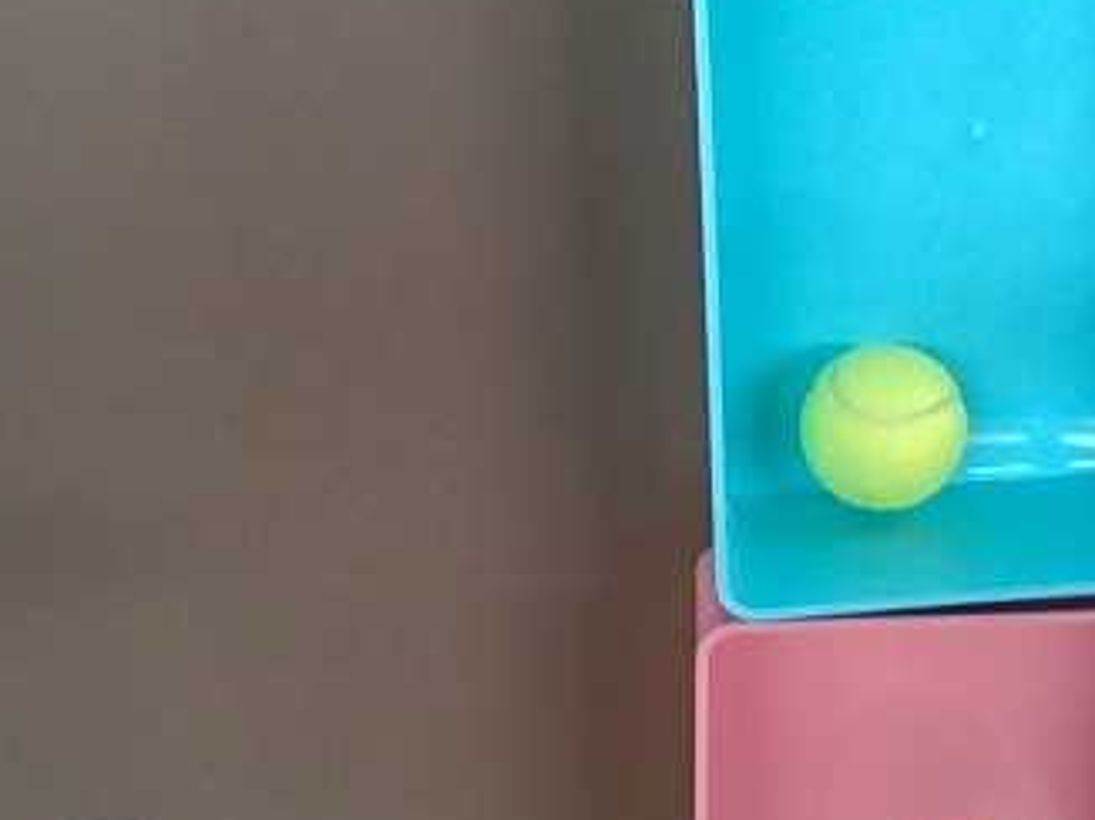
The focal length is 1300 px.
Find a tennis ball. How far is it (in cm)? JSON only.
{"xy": [881, 428], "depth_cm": 50.1}
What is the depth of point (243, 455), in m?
0.545
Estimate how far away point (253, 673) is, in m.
0.570
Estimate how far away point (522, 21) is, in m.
0.505
